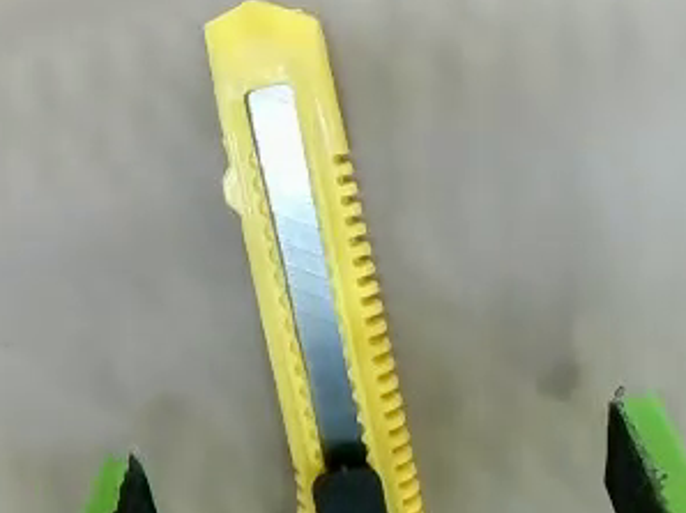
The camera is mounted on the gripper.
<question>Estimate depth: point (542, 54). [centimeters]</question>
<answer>15.6 cm</answer>
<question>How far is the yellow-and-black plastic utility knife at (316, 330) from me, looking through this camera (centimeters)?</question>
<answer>16.2 cm</answer>
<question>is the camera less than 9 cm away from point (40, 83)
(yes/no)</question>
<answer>no</answer>
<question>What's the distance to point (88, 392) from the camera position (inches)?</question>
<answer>7.1 in</answer>
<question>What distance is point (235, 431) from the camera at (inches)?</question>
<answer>7.0 in</answer>
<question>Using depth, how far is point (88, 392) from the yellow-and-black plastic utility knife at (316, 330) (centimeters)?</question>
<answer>5.7 cm</answer>
